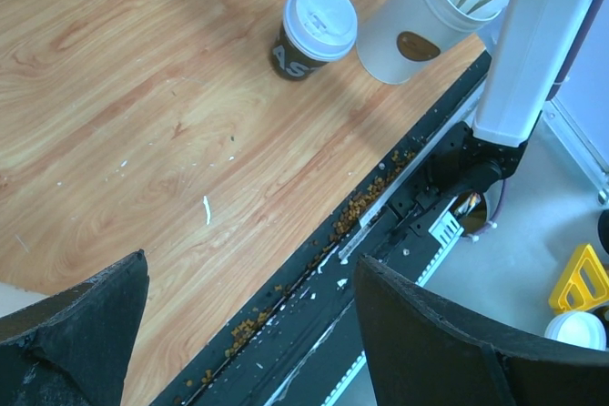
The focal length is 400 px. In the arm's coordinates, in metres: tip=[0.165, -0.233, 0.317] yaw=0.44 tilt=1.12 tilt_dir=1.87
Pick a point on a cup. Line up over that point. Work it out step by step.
Cup: pixel (318, 33)
Where the gripper would land: (170, 283)
Offset right in the image ≈ 0.131 m
Offset up in the image ≈ 0.267 m
Image right, in the arm's axes = (cos(yaw), sin(yaw)) = (cos(0.44), sin(0.44)) = (0.905, 0.426)
Image up, in the arm's axes = (-sin(yaw), cos(yaw)) = (-0.426, 0.905)
Move = offset right * image right + offset up * image up = 0.131 * (0.905, 0.426) + 0.267 * (-0.426, 0.905) = (0.005, 0.297) m
New position = tip + move = (0.165, -0.233) + (0.005, 0.297) = (0.170, 0.064) m
Distance to move = sqrt(0.005^2 + 0.297^2) = 0.297 m
Lined up already (within 0.02 m)? 0.297 >= 0.02, so no
